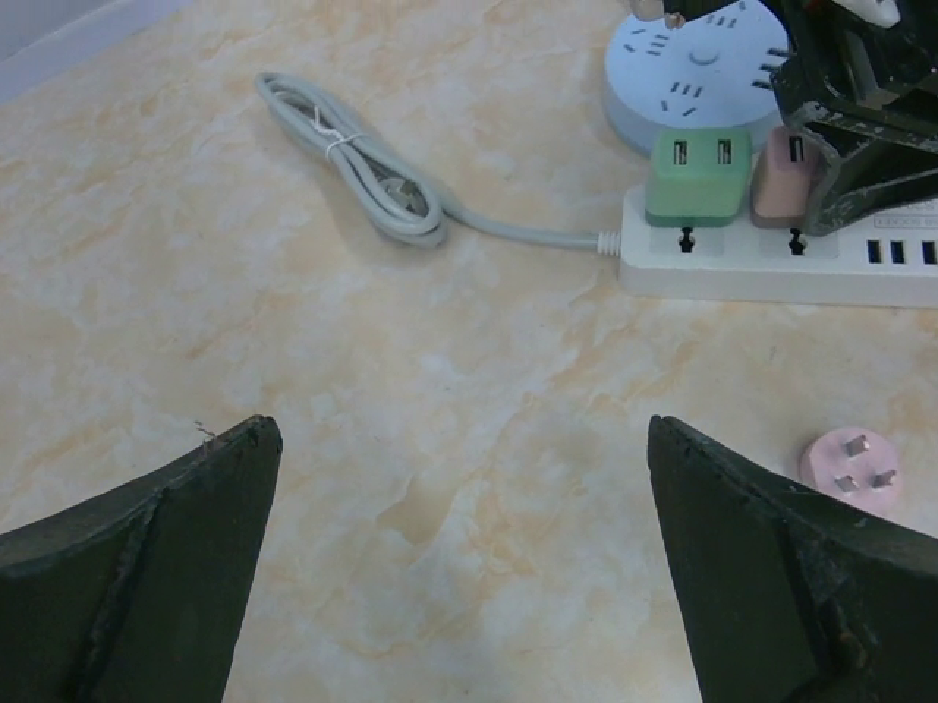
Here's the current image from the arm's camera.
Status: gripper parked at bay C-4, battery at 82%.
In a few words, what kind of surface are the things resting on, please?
A beige, marble-patterned surface
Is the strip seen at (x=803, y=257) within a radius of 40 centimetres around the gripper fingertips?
Yes.
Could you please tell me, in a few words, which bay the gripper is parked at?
Bay C-4
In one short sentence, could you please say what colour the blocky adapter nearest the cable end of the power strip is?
The adapter is green.
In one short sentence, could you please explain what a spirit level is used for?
A spirit level is used to check whether a surface is perfectly horizontal or vertical.
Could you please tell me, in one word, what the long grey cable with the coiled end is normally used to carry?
Electricity
